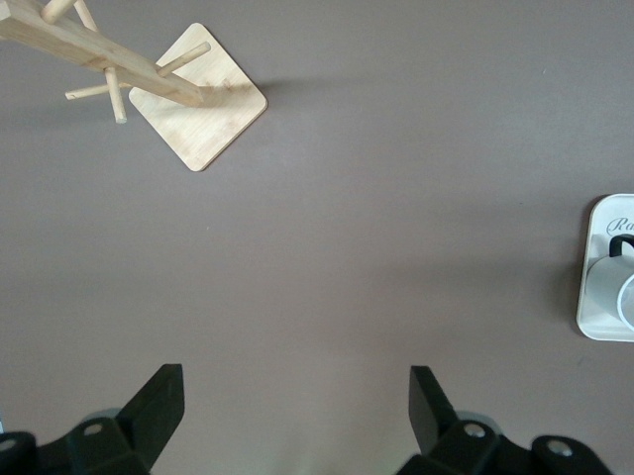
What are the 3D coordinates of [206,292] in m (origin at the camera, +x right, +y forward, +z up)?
(-0.189, 0.638, -0.084)

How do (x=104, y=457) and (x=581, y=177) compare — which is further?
(x=581, y=177)

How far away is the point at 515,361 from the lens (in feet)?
1.982

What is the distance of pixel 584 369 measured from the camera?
1.952 feet

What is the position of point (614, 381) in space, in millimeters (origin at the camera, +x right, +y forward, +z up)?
(459, 593, -218)

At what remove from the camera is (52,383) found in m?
0.702

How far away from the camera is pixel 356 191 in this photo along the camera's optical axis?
1.914 ft

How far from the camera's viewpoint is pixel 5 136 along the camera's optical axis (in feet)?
2.055

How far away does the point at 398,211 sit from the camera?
582 millimetres

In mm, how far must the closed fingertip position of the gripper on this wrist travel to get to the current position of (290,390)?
527

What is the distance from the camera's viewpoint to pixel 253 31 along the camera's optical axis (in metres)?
0.558

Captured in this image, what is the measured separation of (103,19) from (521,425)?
916 millimetres

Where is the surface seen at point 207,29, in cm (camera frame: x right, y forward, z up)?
(-16.7, 56.3, 31.5)

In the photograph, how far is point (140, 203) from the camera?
62.3cm

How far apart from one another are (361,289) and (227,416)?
0.334m

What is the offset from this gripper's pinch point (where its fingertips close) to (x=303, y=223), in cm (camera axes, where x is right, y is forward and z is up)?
(-1.5, 43.6, 9.1)

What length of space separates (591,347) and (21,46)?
1.004 metres

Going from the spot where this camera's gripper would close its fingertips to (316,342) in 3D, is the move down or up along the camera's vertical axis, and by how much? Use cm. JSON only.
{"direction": "down", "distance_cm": 10.5}

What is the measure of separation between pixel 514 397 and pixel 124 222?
0.698 meters

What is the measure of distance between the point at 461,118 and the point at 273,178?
289mm

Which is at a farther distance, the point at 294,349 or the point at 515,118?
the point at 294,349

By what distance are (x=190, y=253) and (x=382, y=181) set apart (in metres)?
0.330

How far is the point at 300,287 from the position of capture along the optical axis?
61.9 centimetres

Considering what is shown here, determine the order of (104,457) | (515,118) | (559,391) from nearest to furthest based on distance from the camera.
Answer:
1. (104,457)
2. (515,118)
3. (559,391)

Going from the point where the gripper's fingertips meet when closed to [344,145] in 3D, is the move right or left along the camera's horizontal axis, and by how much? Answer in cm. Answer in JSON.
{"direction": "right", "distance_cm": 4.6}

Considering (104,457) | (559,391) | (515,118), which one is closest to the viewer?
(104,457)

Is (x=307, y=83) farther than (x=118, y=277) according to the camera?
No
